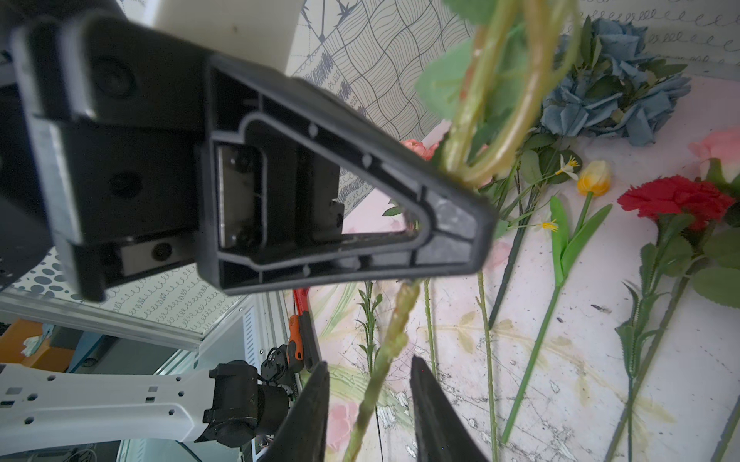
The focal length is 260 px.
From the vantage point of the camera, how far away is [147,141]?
0.07m

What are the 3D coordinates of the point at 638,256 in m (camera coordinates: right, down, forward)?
(0.298, 0.031, 0.282)

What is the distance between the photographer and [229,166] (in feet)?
0.24

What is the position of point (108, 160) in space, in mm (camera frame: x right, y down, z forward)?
(-62, -15, 62)

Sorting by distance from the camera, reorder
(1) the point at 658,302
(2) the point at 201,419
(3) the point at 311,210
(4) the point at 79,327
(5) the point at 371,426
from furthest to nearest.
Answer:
1. (4) the point at 79,327
2. (5) the point at 371,426
3. (2) the point at 201,419
4. (1) the point at 658,302
5. (3) the point at 311,210

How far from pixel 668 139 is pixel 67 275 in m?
0.52

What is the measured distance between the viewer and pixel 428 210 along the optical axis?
0.06 m

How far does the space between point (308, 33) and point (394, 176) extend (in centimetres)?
47.4

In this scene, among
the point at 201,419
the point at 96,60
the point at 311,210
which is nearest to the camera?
the point at 96,60

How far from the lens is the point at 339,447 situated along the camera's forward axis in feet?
1.20

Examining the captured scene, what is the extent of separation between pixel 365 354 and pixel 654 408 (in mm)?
316

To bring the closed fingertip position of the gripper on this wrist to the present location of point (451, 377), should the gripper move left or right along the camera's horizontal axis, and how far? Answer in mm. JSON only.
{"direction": "right", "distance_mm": 108}

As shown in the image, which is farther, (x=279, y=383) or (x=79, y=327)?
(x=79, y=327)

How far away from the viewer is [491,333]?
32.6cm

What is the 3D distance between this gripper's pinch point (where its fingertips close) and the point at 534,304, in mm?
302

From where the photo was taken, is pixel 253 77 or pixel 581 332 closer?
pixel 253 77

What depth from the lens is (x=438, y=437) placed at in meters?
0.06

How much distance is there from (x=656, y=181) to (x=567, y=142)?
11.9cm

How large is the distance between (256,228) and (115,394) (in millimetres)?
353

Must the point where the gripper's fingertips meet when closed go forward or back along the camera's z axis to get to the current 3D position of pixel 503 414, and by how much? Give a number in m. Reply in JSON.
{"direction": "forward", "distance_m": 0.189}

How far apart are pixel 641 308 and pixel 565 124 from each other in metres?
0.22

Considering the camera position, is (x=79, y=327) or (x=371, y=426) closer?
(x=371, y=426)

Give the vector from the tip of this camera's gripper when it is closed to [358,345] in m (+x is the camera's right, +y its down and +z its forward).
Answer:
(-0.013, 0.132, 0.329)

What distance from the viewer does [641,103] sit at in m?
0.31

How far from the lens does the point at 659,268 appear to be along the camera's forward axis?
247mm

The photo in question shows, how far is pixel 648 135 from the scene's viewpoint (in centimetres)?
30.3

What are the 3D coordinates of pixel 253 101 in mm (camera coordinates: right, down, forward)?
(-30, -31, 70)
